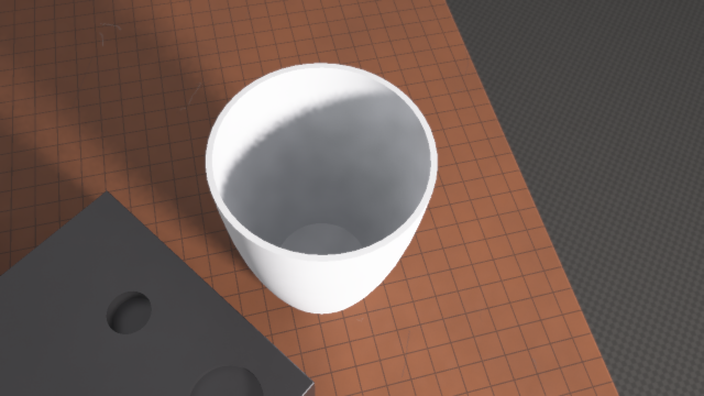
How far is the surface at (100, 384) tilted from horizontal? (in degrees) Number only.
0
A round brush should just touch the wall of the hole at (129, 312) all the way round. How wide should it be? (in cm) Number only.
2
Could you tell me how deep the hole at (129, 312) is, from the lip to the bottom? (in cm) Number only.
1
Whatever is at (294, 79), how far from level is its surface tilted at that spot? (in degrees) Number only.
89
